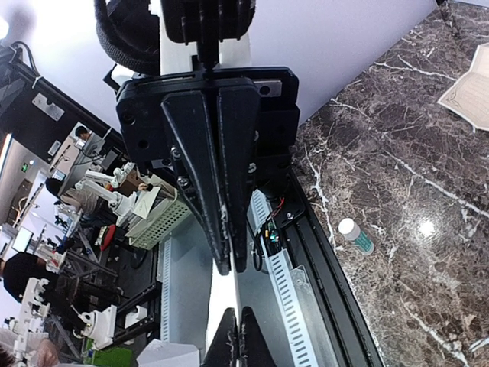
From the end effector fingertips to the bottle at 348,228 it is 0.26 m.
